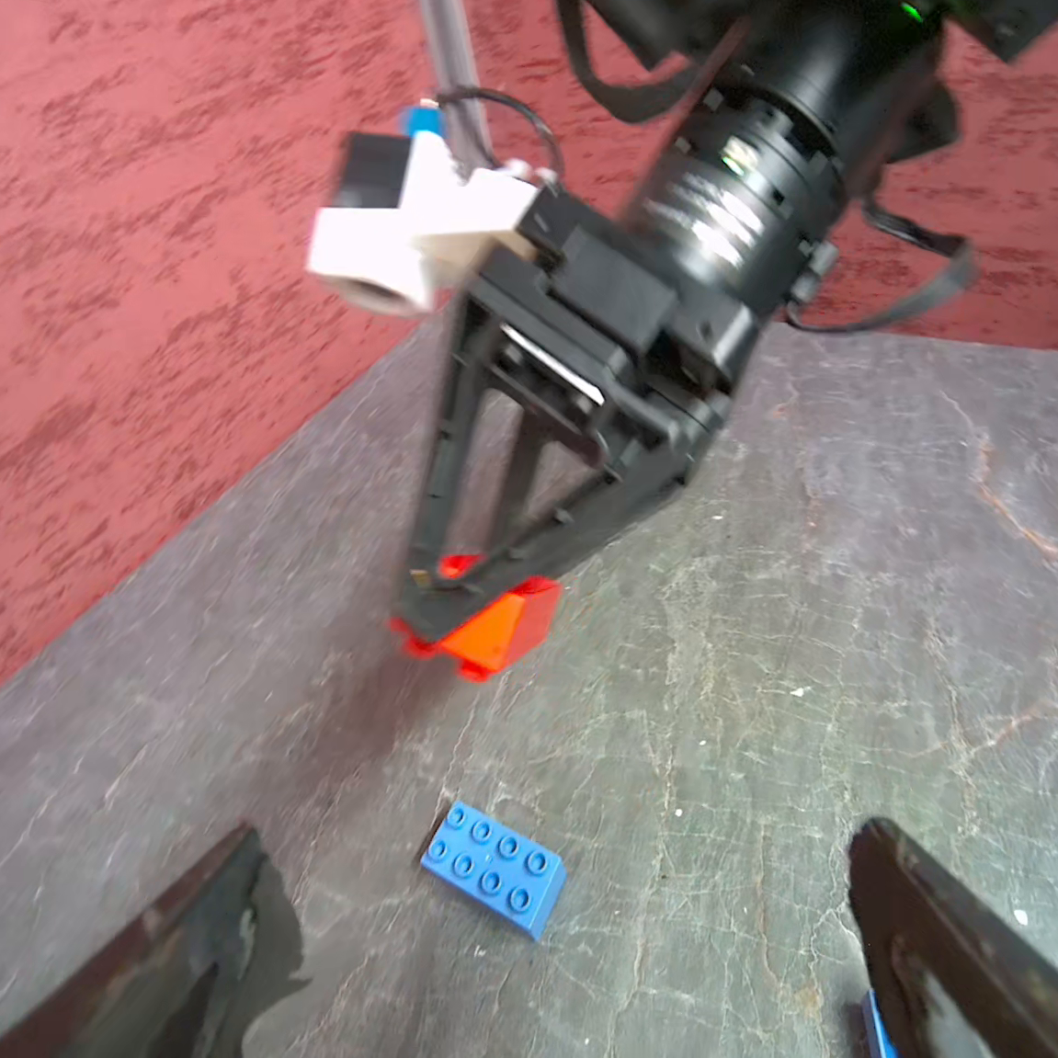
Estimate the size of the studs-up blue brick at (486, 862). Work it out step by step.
Actual span ≈ 6.6 cm
Edges: (437, 834), (555, 902)
Span in the image = √((555 − 437)² + (902 − 834)²) = 136 px
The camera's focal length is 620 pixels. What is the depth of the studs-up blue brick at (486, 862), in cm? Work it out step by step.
Depth = focal length × actual span ÷ span in the image = 620 × 6.6 ÷ 136 = 30.1 cm
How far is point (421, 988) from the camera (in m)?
0.283
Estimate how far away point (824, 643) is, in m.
0.371
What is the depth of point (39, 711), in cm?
43.3
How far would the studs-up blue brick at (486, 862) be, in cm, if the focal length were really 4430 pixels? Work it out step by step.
Depth = focal length × actual span ÷ span in the image = 4430 × 6.6 ÷ 136 = 215.0 cm
